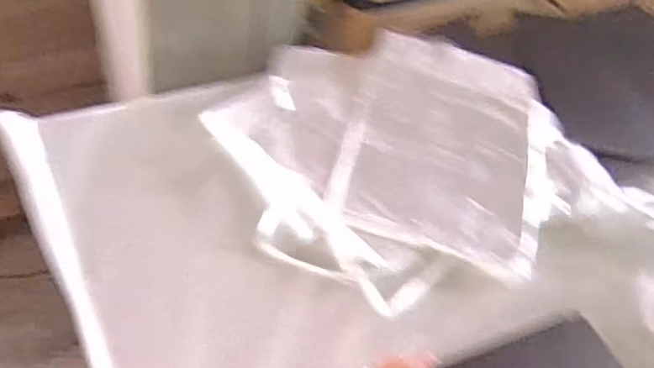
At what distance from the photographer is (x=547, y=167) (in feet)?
2.600

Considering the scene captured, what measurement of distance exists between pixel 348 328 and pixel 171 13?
0.509 metres

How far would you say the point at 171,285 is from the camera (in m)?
0.624

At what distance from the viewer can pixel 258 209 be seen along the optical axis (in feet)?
2.287

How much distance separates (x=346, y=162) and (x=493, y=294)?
0.236 metres

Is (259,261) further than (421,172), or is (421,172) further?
(421,172)

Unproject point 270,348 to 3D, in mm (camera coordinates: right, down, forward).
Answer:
(-59, 171, 611)

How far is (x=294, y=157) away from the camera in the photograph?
0.737 meters

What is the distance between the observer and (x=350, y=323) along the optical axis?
2.085 feet

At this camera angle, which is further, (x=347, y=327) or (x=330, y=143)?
(x=330, y=143)

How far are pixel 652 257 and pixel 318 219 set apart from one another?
0.434 meters

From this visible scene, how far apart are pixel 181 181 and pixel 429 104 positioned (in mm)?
351

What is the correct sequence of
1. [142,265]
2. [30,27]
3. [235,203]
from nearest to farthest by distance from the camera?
[142,265]
[235,203]
[30,27]

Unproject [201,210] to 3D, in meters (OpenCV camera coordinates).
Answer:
(-0.147, 0.031, 0.686)

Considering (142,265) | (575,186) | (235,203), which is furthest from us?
(575,186)

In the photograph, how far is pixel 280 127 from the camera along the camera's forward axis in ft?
2.521

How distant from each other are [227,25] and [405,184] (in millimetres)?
378

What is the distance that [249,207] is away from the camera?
27.45 inches

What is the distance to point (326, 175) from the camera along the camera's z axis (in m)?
0.727

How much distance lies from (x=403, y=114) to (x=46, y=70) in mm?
971

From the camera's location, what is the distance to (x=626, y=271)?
2.436ft

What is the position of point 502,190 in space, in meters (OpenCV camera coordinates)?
(0.224, 0.008, 0.751)

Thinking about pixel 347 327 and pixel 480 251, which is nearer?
pixel 347 327
